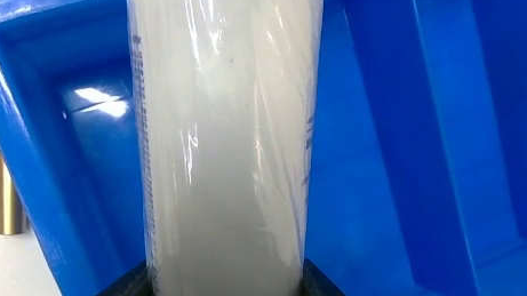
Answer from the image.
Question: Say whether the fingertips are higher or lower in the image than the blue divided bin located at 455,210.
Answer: The fingertips are lower in the image.

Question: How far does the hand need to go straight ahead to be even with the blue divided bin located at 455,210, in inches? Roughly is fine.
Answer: Moving straight along its axis, the tool tip reaches the level of the blue divided bin located at 455,210 after 2 in.

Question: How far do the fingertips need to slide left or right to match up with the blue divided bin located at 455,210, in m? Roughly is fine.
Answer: Centering the tool tip on the blue divided bin located at 455,210 calls for a sideways translation of 0.11 m to the right.

